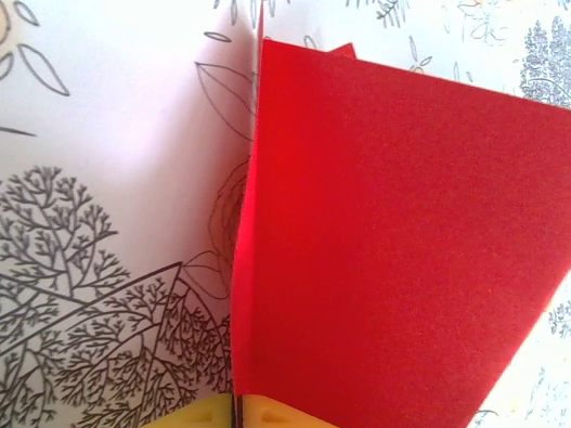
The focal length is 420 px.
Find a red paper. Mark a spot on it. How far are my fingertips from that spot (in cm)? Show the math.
Where the fingertips would meet: at (237, 415), depth ≈ 9.4 cm
Red paper: at (404, 251), depth ≈ 9.2 cm
Ahead = object depth − fingertip depth = 9.2 − 9.4 = -0.2 cm
Right of the fingertips ≈ 3.7 cm
Down from the fingertips ≈ -3.6 cm
Straight-line distance = √(ahead² + right² + down²) = √((-0.2)² + 3.7² + (-3.6)²) = 5.2 cm
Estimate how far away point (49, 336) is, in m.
0.08
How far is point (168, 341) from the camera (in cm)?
9.9
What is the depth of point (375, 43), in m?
0.14
